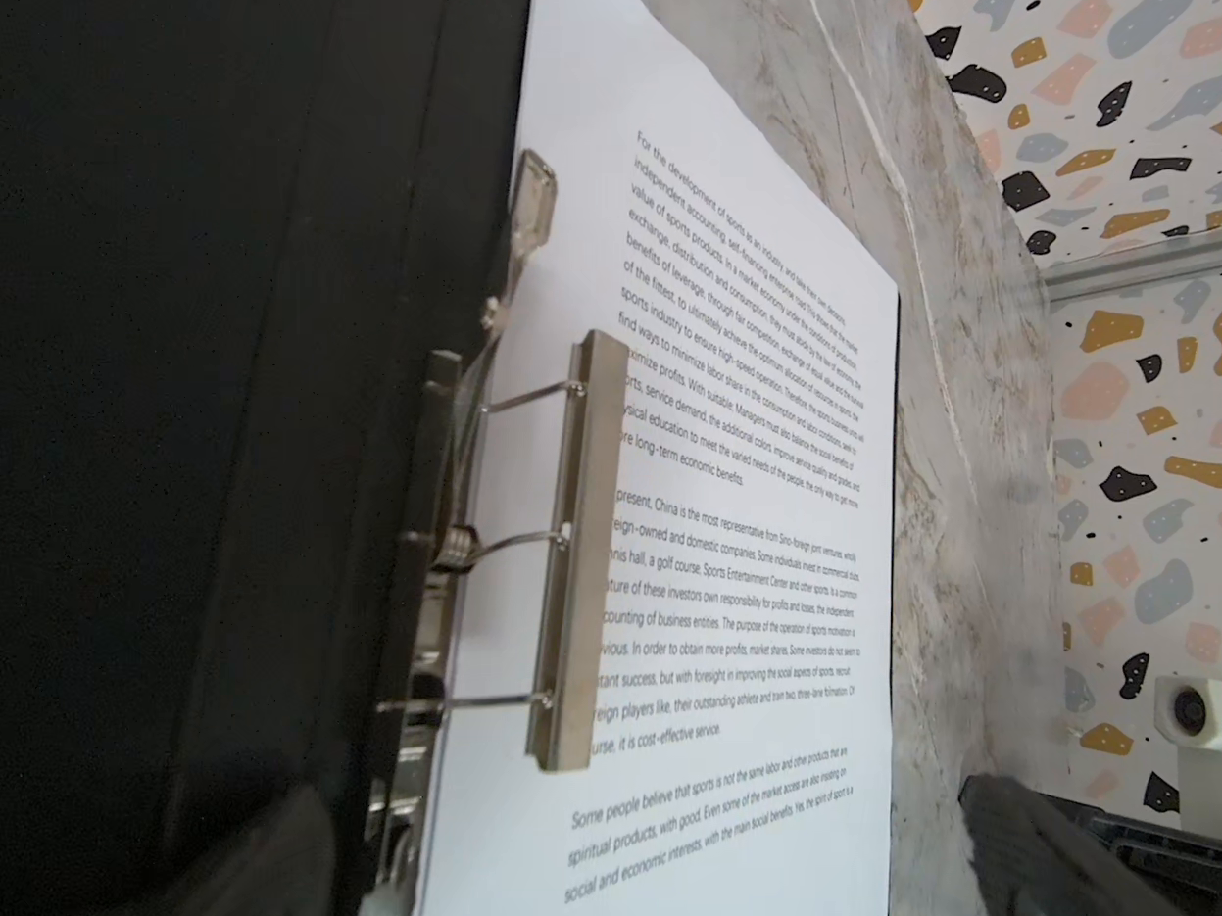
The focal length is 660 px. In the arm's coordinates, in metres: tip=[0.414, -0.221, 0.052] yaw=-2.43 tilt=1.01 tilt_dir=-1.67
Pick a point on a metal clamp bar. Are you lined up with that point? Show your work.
Metal clamp bar: pixel (578, 546)
Going straight down, the gripper lands at: (480, 779)
Offset right in the image ≈ 0.001 m
Offset up in the image ≈ 0.038 m
Image right, in the arm's axes = (cos(yaw), sin(yaw)) = (cos(-2.43), sin(-2.43)) = (-0.757, -0.653)
Image up, in the arm's axes = (-sin(yaw), cos(yaw)) = (0.653, -0.757)
Move = offset right × image right + offset up × image up = 0.001 × (-0.757, -0.653) + 0.038 × (0.653, -0.757) = (0.024, -0.029) m
Target = tip + move = (0.414, -0.221) + (0.024, -0.029) = (0.438, -0.250) m
Distance to move = √(0.024² + (-0.029)²) = 0.038 m
Lined up (within 0.02 m)? 0.038 ≥ 0.02, so no
